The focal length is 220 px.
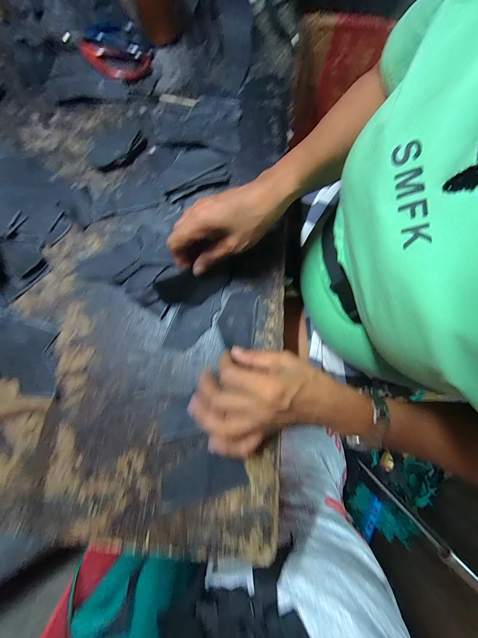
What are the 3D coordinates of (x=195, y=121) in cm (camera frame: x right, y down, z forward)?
(-6.5, -29.8, 33.8)

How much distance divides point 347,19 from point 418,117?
2.206 ft

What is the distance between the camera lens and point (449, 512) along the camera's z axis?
649 mm

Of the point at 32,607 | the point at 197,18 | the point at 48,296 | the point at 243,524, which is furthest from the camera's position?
the point at 197,18

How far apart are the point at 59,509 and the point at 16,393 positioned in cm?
13.7

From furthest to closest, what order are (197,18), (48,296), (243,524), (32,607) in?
(197,18) → (32,607) → (48,296) → (243,524)

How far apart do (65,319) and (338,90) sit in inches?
33.22

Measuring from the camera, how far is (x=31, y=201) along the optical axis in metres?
0.299

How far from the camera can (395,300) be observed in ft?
0.532

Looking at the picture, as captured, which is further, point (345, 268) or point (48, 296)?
point (48, 296)

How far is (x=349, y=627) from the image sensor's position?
10.25 inches

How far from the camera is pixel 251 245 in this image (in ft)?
0.758

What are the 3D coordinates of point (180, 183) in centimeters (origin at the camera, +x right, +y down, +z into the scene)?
(-8.1, -18.7, 30.8)

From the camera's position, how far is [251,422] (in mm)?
196

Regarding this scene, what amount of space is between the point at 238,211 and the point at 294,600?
1.507 feet

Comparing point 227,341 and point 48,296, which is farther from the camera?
point 48,296

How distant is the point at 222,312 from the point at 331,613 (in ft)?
1.262

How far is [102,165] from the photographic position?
33.0 cm

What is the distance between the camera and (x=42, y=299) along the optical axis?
29.0 cm

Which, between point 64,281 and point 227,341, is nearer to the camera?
point 227,341

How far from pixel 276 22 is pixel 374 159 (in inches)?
17.79

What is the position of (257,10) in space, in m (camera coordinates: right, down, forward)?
(0.031, -0.524, 0.381)

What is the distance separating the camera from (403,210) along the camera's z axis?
156 millimetres
